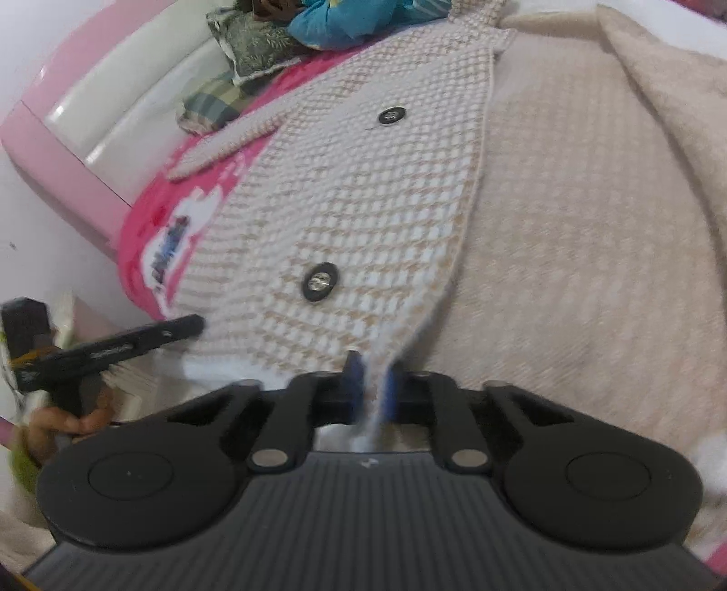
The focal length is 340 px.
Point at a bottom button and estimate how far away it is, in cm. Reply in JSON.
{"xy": [320, 282], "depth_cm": 19.0}
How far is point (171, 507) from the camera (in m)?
0.04
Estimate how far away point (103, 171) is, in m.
0.66
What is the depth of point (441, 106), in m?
0.25
